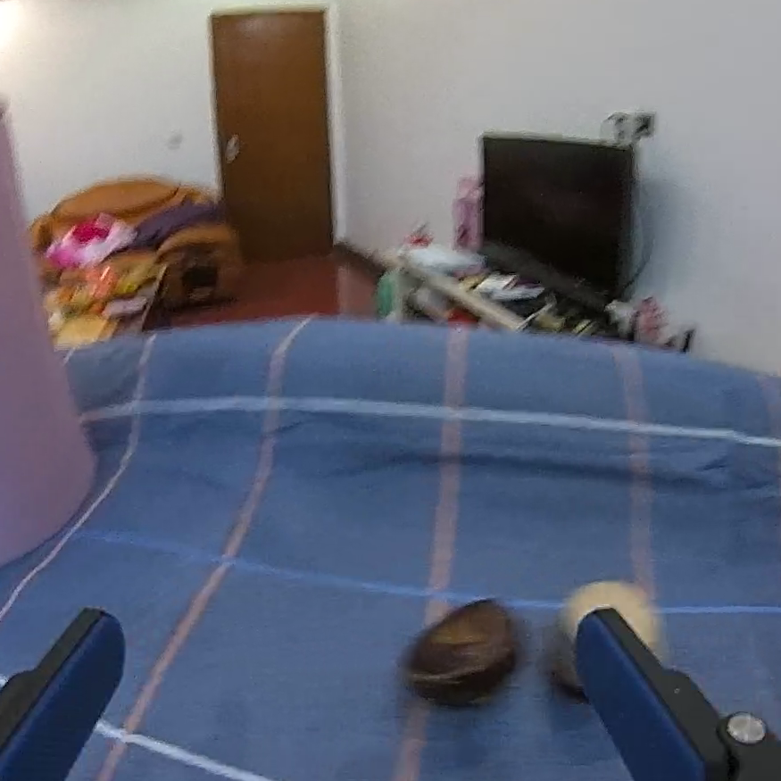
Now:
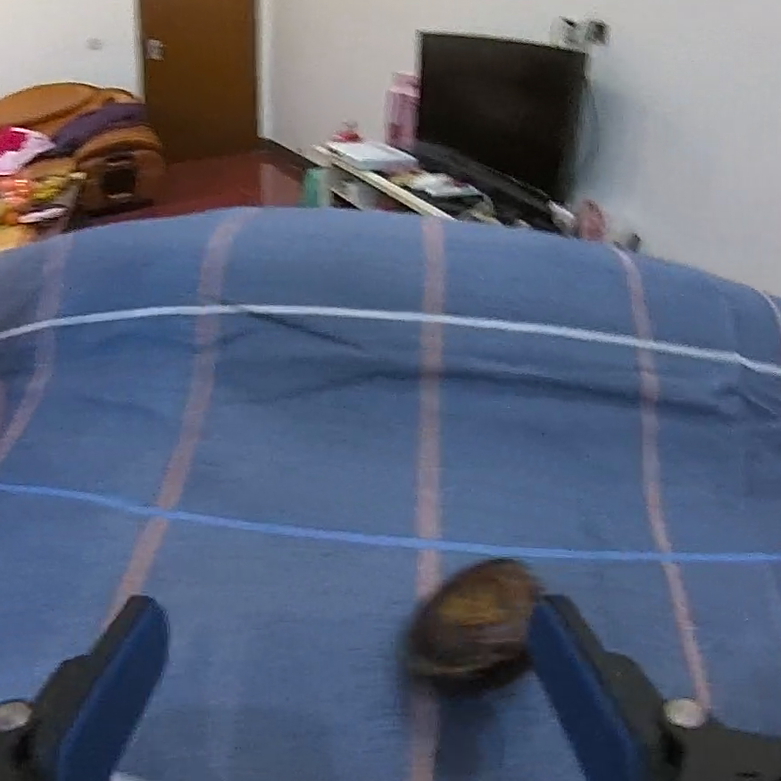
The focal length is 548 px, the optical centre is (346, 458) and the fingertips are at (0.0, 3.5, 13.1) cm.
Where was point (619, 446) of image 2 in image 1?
[613, 516]
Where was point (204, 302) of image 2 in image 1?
[267, 394]
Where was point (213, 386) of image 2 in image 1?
[271, 464]
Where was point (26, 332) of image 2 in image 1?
[117, 415]
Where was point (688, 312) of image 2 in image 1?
[683, 398]
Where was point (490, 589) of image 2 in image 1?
[472, 619]
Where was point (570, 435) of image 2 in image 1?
[569, 507]
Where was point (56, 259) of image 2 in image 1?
[142, 354]
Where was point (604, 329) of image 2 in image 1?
[604, 416]
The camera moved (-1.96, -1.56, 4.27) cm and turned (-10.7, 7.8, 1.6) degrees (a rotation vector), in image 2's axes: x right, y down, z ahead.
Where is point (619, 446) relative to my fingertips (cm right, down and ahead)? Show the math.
Match in image 1: (613, 516)
Lens distortion: significant, but it mostly cancels in the depth
Without the rotation = (613, 516) rotated by (10.7, -7.8, -1.6) degrees = (526, 407)
Shift in x = 526 - 619 = -93 px
Pixels from centre = 526 - 346 = 180 px
Depth = (focal length × move right - pixels from centre × move ahead) / shift = (548 × (-1.96) - 180 × 4.27) / (-93) = (-1074.08 - 768.6) / (-93) = -1842.68 / (-93) = 19.8 cm
Right of the camera ≈ 10.9 cm
Down from the camera ≈ -0.5 cm
Offset = (right, down, depth) - fingertips = (10.9, -0.5, 19.8) - (0.0, 3.5, 13.1) = (10.9, -4.0, 6.7) cm
Between the fingers? no
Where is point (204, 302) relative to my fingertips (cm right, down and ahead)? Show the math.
Match in image 1: (267, 394)
Lens distortion: too large to triangulate
Depth ≈ 21.5 cm
Right of the camera ≈ -5.8 cm
Down from the camera ≈ -6.5 cm
Offset = (right, down, depth) - fingertips = (-5.8, -6.5, 21.5) - (0.0, 3.5, 13.1) = (-5.8, -10.0, 8.4) cm
Between the fingers? no
